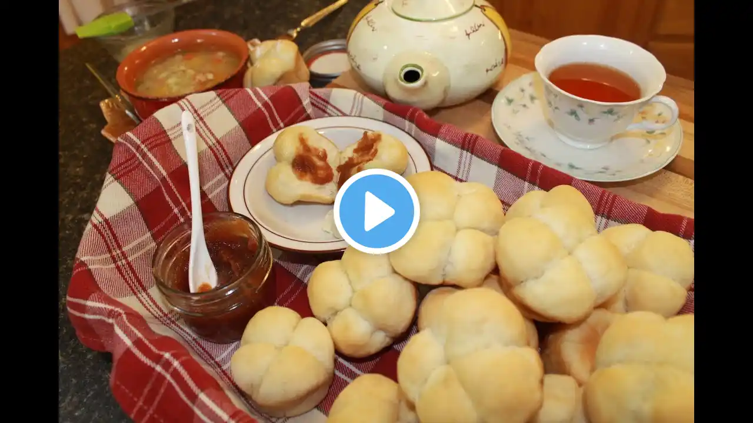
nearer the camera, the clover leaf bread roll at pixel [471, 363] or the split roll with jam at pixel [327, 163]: clover leaf bread roll
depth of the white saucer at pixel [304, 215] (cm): 48.5
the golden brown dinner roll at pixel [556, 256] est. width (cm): 7.3
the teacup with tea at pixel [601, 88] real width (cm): 9.1
